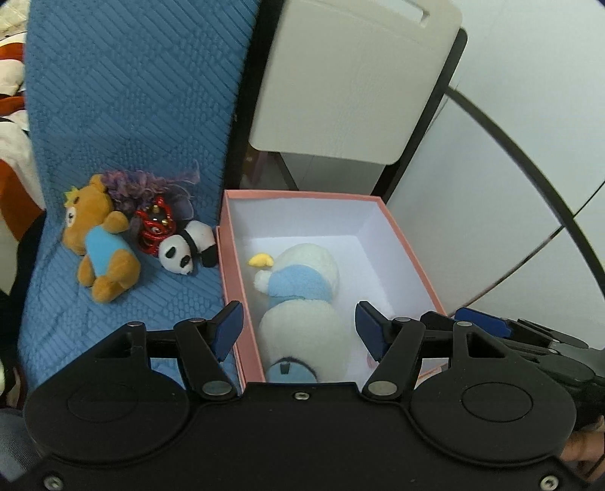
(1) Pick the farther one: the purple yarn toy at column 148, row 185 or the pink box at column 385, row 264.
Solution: The more distant is the pink box.
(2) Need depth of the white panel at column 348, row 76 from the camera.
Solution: 0.358 m or so.
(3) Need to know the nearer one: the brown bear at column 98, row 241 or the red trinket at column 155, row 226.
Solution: It looks like the brown bear is nearer.
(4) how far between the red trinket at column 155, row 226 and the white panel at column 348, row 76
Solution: They're about 0.371 m apart.
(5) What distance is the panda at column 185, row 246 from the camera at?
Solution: 0.419 m, roughly.
